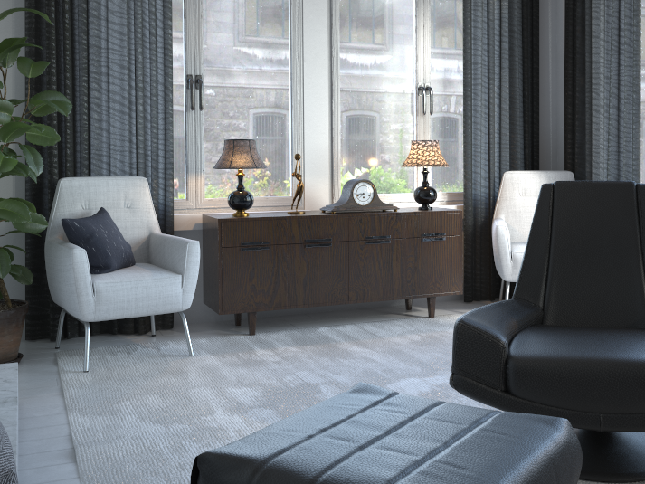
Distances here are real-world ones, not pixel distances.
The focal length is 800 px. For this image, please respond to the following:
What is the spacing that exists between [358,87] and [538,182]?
4.11 feet

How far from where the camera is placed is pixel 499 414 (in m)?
1.66

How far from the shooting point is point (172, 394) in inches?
125

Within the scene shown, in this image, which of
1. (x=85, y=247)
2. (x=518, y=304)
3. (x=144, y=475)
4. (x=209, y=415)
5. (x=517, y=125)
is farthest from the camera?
(x=517, y=125)

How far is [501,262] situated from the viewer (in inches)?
175

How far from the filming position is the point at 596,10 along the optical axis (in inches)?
184

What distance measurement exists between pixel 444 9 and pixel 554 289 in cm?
277

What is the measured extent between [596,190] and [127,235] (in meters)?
2.35

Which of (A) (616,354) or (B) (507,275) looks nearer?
(A) (616,354)

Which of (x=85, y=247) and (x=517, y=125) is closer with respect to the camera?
(x=85, y=247)

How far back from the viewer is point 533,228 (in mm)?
2766

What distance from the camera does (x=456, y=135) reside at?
5.03 meters

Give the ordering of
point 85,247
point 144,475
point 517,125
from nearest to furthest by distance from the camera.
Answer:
point 144,475, point 85,247, point 517,125

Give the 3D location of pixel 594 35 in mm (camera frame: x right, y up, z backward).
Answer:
(1656, 1252, -4711)

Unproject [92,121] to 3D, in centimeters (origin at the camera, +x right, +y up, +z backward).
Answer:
(-117, 62, -413)

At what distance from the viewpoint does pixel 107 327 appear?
4.29 m

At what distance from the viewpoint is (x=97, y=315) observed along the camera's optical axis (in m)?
3.55

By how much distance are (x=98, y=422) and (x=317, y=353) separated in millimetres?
1179

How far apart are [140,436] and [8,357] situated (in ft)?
4.15

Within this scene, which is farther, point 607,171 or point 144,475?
point 607,171

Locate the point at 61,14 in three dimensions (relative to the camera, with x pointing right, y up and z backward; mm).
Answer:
(-1314, 1144, -4047)

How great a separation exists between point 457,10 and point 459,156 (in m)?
0.93

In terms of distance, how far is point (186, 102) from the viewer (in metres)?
4.40
